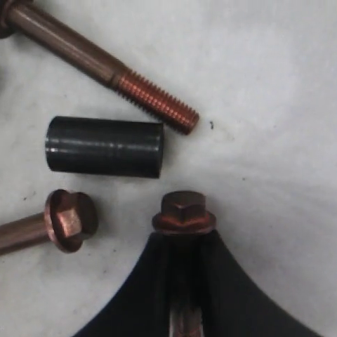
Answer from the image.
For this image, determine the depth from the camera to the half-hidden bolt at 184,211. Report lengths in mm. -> about 101 millimeters
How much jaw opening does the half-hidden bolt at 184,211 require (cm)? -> about 1.6 centimeters
